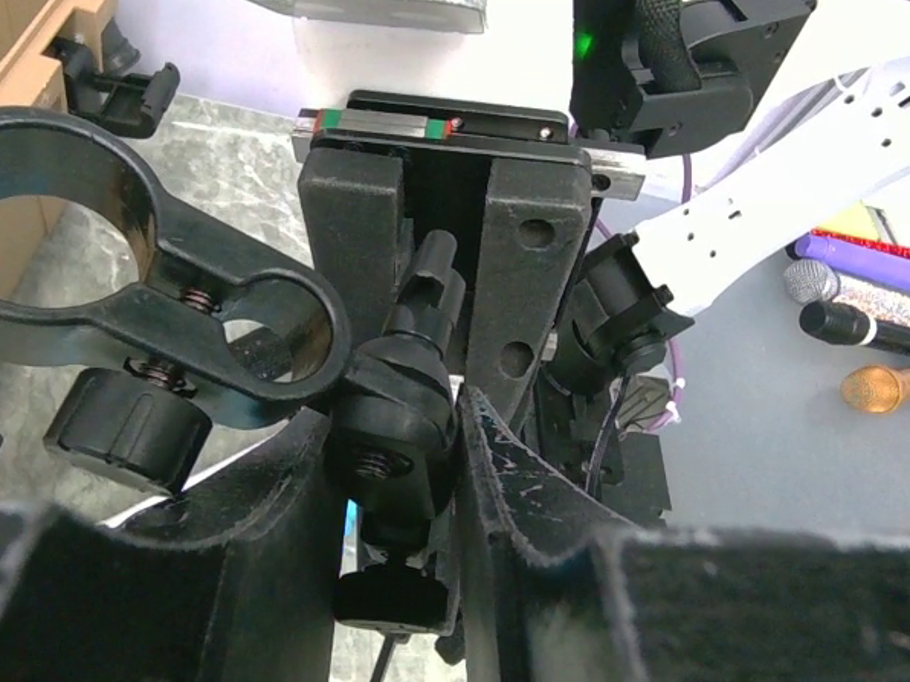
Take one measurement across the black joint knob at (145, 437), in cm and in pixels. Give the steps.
Real size ≈ 1.7 cm
Endpoints: (63, 403), (195, 459)
Size in the image = √((195 − 63)² + (459 − 403)²) = 143 px
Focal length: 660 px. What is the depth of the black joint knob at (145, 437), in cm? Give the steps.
Depth = focal length × real size ÷ size in the image = 660 × 1.7 ÷ 143 = 7.8 cm
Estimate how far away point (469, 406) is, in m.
0.126
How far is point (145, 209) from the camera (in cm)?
8.8
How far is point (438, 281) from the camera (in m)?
0.135
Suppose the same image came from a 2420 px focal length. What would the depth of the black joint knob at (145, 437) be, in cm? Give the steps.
Depth = focal length × real size ÷ size in the image = 2420 × 1.7 ÷ 143 = 28.8 cm
